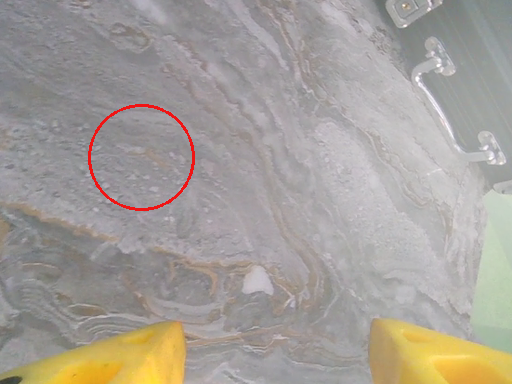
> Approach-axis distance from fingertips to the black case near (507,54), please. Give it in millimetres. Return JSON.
{"answer_mm": 240}
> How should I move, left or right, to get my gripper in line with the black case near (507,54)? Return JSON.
{"answer": "right"}
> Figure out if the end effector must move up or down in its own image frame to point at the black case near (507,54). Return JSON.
{"answer": "up"}
